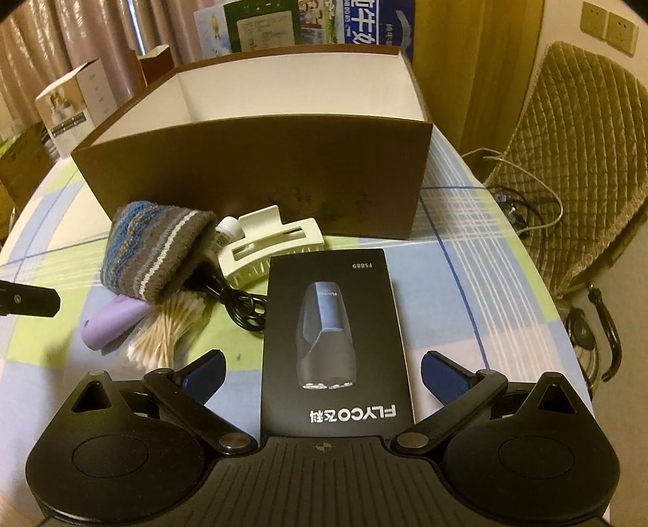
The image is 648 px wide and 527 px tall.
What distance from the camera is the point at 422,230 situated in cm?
27.2

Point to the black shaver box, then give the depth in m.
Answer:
(335,345), 0.146 m

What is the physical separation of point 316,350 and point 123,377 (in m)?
0.179

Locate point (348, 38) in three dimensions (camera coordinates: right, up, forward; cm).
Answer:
(4.6, 43.7, 41.8)

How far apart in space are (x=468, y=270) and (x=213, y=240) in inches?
8.70

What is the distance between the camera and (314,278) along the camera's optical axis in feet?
0.630

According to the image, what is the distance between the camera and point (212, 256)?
241 millimetres

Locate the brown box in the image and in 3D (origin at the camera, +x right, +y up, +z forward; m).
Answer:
(251,170), at (-0.056, 0.086, 0.222)

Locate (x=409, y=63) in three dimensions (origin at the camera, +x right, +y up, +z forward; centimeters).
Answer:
(9.8, 24.8, 27.0)

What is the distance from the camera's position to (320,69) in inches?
13.46

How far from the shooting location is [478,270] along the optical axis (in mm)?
242

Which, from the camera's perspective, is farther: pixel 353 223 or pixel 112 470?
pixel 353 223

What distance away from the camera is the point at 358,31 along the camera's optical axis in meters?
0.390

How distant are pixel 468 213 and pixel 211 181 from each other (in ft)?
0.822

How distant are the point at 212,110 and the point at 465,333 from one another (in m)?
0.468

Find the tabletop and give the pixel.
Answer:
[465,259]

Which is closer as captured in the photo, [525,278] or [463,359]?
[463,359]

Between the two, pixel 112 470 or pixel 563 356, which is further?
pixel 563 356

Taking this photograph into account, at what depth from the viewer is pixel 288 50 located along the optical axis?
322 mm

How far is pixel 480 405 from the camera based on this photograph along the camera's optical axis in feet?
0.224
